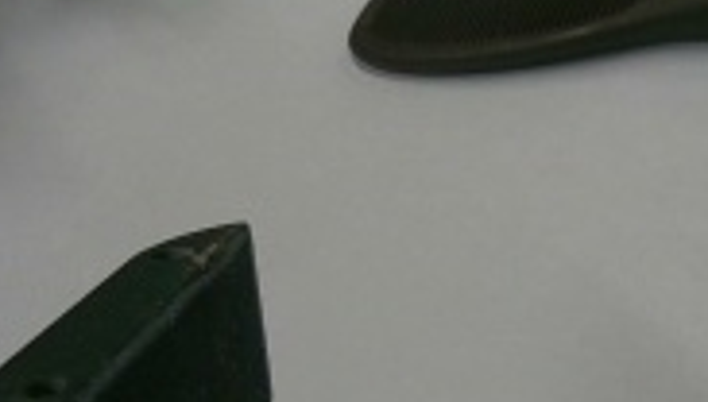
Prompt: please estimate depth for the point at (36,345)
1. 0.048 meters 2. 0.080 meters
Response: 2. 0.080 meters

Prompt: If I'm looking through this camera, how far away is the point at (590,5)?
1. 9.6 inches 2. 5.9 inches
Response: 1. 9.6 inches

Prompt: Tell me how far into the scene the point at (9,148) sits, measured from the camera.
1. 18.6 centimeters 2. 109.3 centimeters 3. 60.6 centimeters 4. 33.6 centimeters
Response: 4. 33.6 centimeters

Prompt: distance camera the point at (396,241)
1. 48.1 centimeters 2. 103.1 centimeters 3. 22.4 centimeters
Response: 3. 22.4 centimeters

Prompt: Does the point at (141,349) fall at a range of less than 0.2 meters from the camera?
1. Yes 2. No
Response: 1. Yes

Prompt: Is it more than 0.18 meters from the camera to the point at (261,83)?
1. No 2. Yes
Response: 2. Yes

